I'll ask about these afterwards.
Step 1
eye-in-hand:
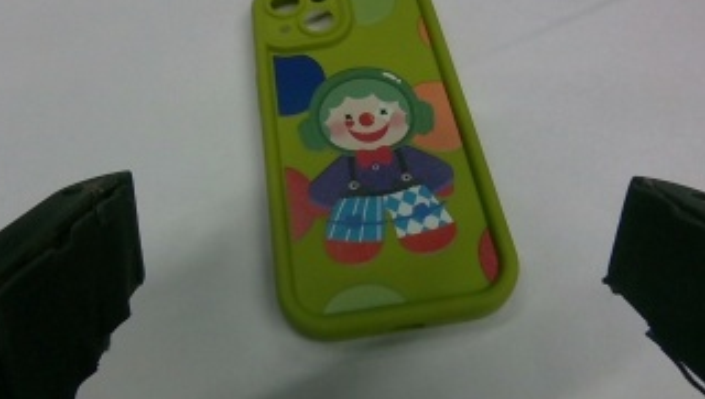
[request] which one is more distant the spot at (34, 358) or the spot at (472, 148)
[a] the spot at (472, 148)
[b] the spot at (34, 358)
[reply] a
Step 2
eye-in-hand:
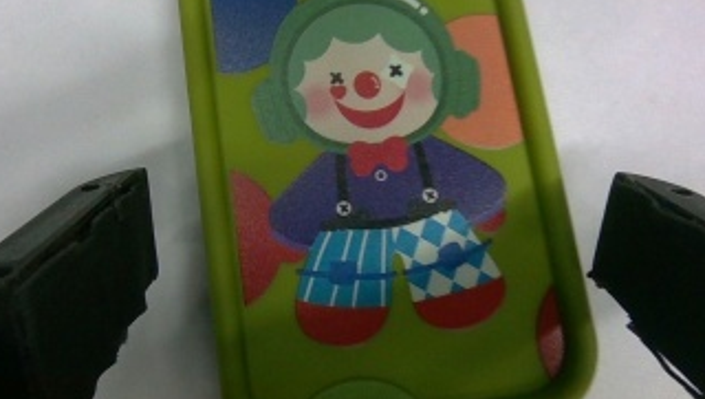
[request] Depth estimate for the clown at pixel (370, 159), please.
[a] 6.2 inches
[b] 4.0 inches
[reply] b
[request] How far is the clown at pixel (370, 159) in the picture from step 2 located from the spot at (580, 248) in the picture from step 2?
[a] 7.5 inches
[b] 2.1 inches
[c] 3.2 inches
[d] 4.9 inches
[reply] b
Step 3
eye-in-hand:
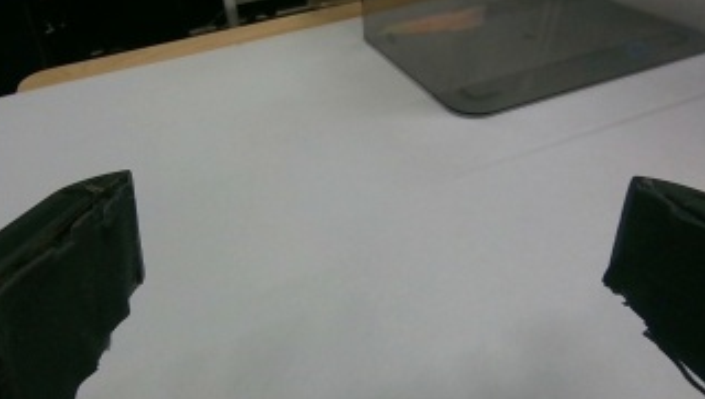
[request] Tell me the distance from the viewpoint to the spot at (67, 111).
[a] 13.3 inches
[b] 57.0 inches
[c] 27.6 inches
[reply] a
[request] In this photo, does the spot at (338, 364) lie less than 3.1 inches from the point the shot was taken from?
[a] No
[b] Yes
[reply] a
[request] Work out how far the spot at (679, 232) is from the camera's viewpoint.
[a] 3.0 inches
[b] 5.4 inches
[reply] a
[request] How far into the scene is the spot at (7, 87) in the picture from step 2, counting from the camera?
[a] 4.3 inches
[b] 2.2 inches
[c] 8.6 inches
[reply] a
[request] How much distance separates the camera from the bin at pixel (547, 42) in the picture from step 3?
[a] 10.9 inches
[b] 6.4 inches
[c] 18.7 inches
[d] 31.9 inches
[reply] a
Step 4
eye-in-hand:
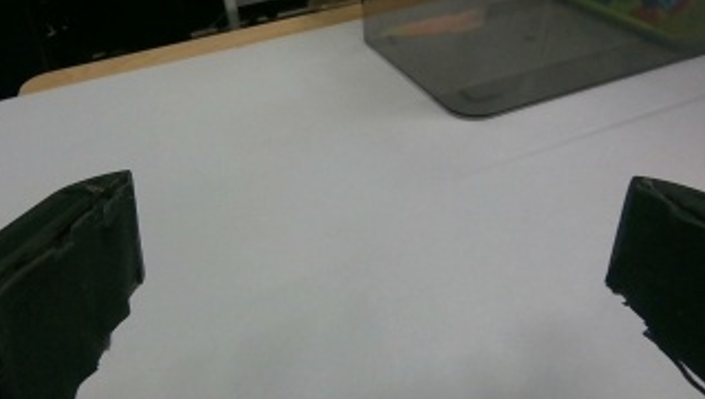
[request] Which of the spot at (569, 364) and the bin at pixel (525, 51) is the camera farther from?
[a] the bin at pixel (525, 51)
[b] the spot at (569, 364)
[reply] a
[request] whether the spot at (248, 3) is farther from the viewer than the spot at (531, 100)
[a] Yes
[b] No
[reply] a
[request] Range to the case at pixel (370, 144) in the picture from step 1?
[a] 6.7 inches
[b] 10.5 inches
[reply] a
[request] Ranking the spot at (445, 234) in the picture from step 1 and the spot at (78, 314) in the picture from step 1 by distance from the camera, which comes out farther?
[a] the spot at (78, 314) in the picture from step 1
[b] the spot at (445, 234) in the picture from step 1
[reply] b
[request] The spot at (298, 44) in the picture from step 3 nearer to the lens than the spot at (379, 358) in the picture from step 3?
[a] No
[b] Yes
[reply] a
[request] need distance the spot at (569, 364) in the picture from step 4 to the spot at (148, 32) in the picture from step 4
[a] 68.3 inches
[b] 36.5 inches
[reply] a
